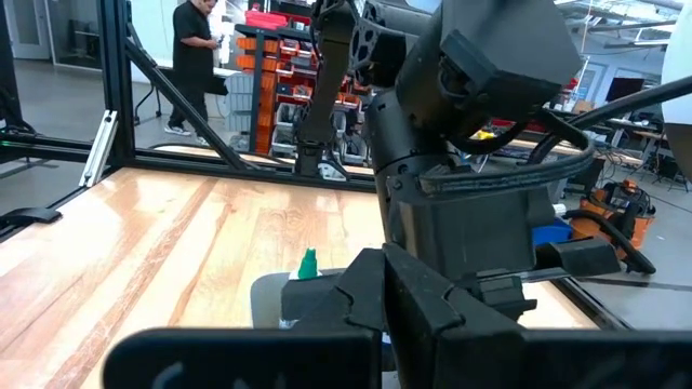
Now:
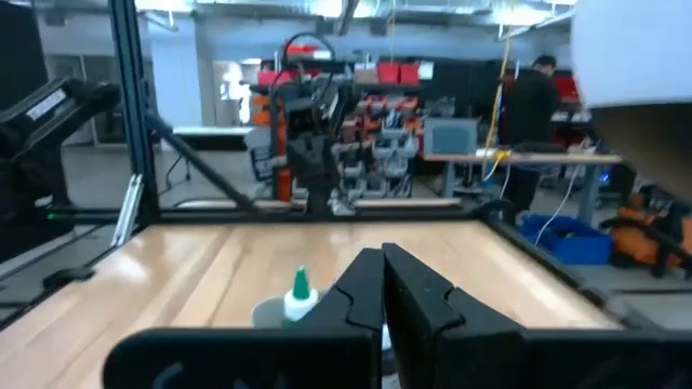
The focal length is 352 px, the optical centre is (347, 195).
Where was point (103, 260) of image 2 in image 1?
[69, 202]
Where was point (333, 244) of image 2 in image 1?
[320, 210]
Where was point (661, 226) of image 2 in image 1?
[616, 222]
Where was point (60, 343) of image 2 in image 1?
[21, 294]
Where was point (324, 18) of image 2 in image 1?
out of view
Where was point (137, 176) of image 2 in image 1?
[112, 112]
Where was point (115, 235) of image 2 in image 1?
[83, 174]
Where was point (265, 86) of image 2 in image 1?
[253, 28]
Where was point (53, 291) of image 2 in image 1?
[13, 232]
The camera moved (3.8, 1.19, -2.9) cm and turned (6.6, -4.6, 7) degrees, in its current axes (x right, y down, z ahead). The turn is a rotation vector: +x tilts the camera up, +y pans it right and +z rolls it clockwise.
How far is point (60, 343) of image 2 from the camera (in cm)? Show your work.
Match in image 1: (21, 294)
Lens distortion: small
Corrected for the turn = (21, 294) rotated by (-6.6, 4.6, -7) degrees = (73, 368)
Shift in y = 368 - 343 = 25 px
Pixels from centre = 368 - 195 = 173 px
Depth = (focal length · move down - pixels from centre · move ahead) / shift = (352 · 1.19 - 173 · (-2.9)) / 25 = (418.88 - (-501.7)) / 25 = 920.58 / 25 = 36.8 cm
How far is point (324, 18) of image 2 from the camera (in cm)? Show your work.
Match in image 1: out of view, so can't triangulate
Estimated depth ≈ 451.9 cm
